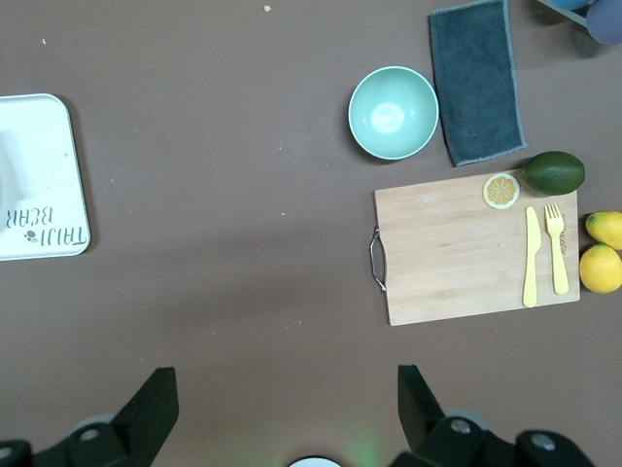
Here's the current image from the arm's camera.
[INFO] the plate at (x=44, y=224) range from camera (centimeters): 64.0
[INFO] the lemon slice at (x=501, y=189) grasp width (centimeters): 5.9
